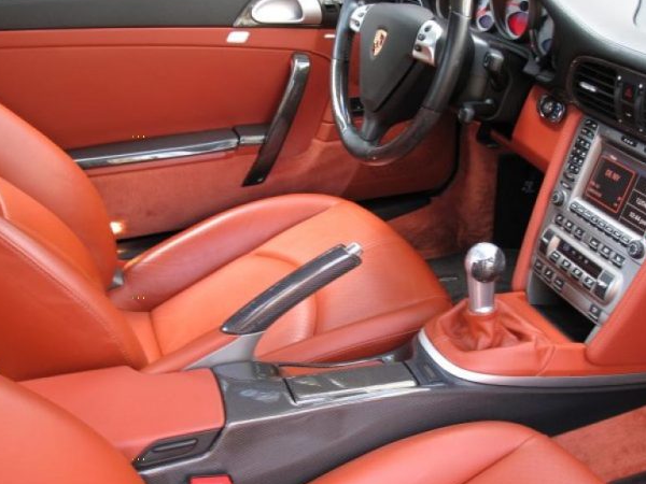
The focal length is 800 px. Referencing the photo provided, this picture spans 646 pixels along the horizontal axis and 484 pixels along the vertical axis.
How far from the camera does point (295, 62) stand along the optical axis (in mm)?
1954

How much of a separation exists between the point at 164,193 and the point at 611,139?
42.8 inches

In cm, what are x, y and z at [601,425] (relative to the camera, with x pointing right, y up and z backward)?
(49, -32, -138)

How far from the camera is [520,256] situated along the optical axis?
4.88 ft

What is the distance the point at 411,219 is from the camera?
2.19m

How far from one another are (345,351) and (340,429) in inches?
8.8

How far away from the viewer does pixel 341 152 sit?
2.07 m

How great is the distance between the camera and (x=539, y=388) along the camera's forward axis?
4.11ft

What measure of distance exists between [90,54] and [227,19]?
1.06ft

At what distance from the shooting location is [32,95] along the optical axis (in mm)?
1783

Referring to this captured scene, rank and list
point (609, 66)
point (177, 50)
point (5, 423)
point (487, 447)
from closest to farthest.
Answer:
point (5, 423)
point (487, 447)
point (609, 66)
point (177, 50)

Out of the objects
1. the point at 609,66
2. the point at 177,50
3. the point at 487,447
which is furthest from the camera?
the point at 177,50

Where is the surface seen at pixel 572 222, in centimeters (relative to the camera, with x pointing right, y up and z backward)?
(43, 3, -137)

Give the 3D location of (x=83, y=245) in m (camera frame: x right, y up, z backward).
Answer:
(-0.40, -0.01, -1.36)

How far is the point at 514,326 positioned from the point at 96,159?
1081 mm

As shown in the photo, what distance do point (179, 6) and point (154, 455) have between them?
3.87 ft

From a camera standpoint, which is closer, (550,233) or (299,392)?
(299,392)

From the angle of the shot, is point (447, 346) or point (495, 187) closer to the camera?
point (447, 346)

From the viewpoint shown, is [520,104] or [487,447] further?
[520,104]

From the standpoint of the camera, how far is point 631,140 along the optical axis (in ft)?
4.14

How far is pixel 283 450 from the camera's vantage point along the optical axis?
1.05m

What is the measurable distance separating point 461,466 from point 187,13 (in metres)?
1.25

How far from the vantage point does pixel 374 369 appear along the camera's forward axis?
1205mm
